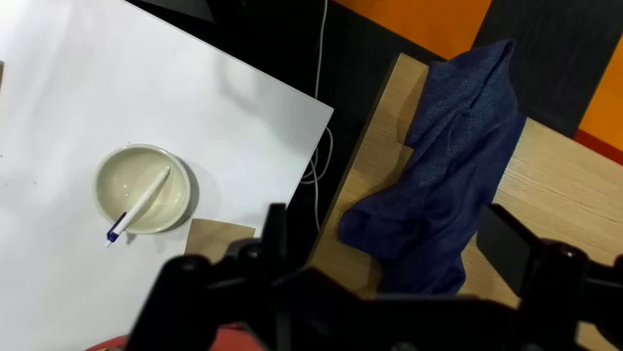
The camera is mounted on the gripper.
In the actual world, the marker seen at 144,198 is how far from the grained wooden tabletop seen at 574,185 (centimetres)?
79.5 centimeters
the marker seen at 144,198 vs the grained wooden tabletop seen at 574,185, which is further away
The grained wooden tabletop
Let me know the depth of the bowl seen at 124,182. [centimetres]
55.7 centimeters
